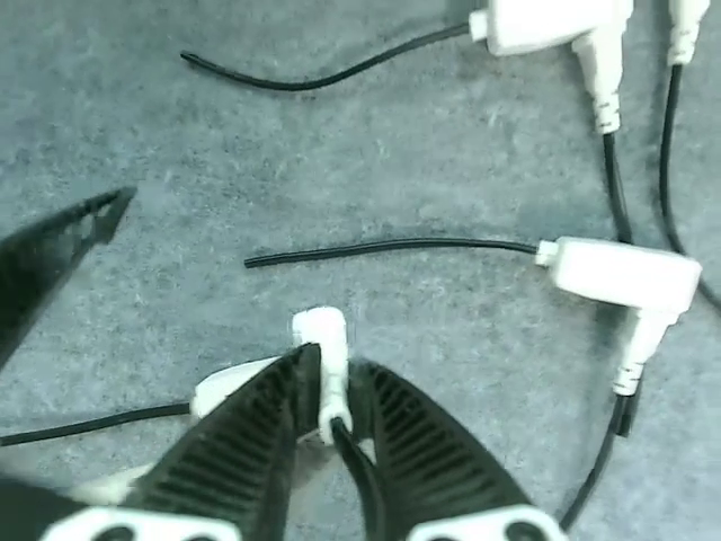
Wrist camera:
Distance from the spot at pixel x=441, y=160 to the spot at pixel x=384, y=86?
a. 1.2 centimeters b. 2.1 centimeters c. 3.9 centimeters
c.
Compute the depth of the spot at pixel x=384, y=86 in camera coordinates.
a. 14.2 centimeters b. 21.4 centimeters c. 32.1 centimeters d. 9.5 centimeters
b.
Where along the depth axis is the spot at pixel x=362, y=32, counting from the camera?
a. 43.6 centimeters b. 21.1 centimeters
b.
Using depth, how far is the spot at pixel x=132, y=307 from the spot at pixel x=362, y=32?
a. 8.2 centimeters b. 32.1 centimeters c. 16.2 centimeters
c.
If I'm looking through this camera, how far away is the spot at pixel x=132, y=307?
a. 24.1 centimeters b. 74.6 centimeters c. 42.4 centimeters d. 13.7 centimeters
a.
